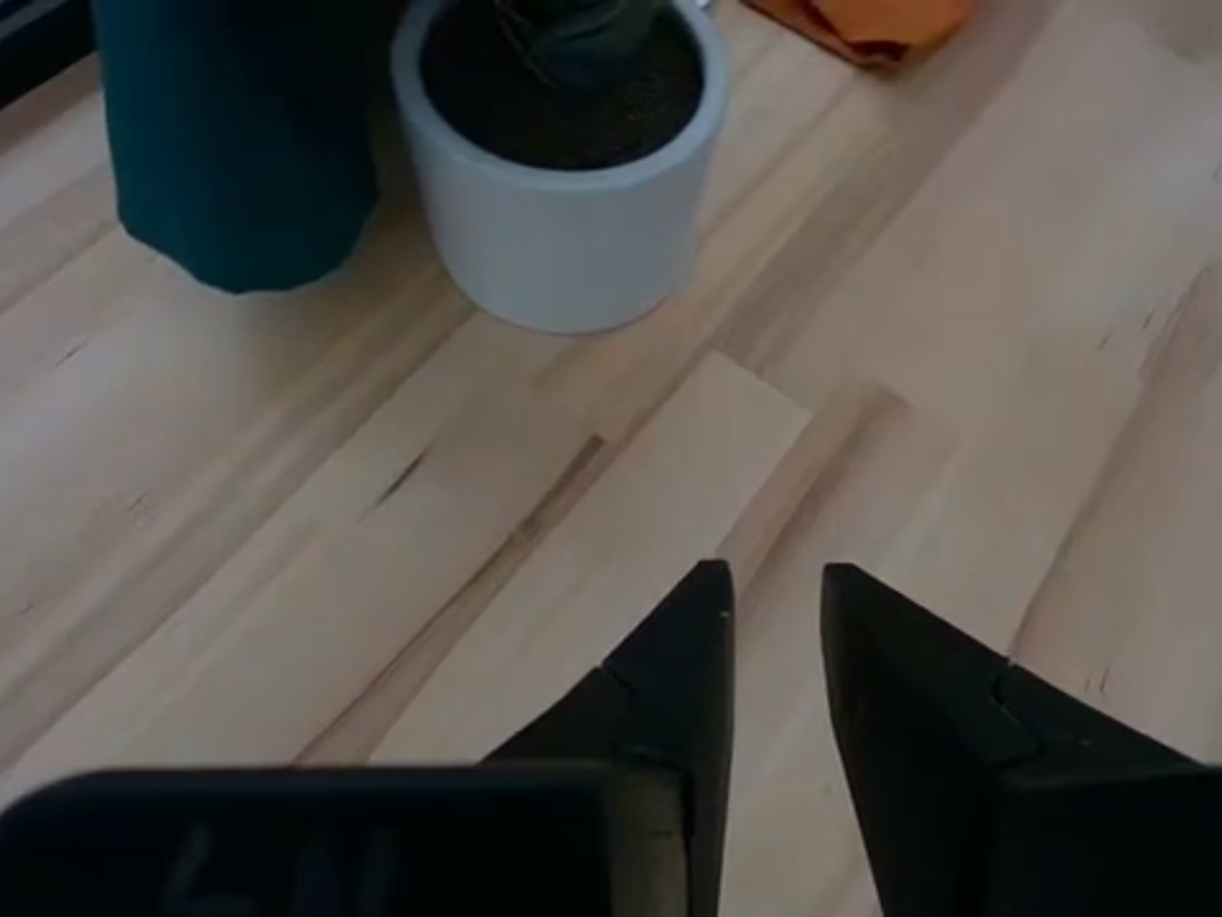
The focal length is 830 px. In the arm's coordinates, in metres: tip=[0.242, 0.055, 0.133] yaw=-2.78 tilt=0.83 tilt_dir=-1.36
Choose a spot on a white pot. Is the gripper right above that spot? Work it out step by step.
White pot: at (563, 243)
Where the gripper would land: (662, 758)
Error right in the image: about -0.038 m
Error up in the image: about 0.132 m
Image right, in the arm's axes = (cos(yaw), sin(yaw)) = (cos(-2.78), sin(-2.78)) = (-0.935, -0.354)
Image up, in the arm's axes = (-sin(yaw), cos(yaw)) = (0.354, -0.935)
Move = error right * image right + error up * image up = -0.038 * (-0.935, -0.354) + 0.132 * (0.354, -0.935) = (0.082, -0.110) m
Target = tip + move = (0.242, 0.055) + (0.082, -0.110) = (0.324, -0.055) m
Length of the move = sqrt(0.082^2 + (-0.110)^2) = 0.137 m
Lined up (within 0.02 m)? 0.137 >= 0.02, so no
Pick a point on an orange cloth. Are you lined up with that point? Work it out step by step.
Orange cloth: at (859, 36)
Where the gripper would land: (662, 758)
Error right in the image: about 0.075 m
Error up in the image: about 0.288 m
Image right, in the arm's axes = (cos(yaw), sin(yaw)) = (cos(-2.78), sin(-2.78)) = (-0.935, -0.354)
Image up, in the arm's axes = (-sin(yaw), cos(yaw)) = (0.354, -0.935)
Move = error right * image right + error up * image up = 0.075 * (-0.935, -0.354) + 0.288 * (0.354, -0.935) = (0.032, -0.296) m
Target = tip + move = (0.242, 0.055) + (0.032, -0.296) = (0.274, -0.241) m
Length of the move = sqrt(0.032^2 + (-0.296)^2) = 0.298 m
Lined up (within 0.02 m)? 0.298 >= 0.02, so no
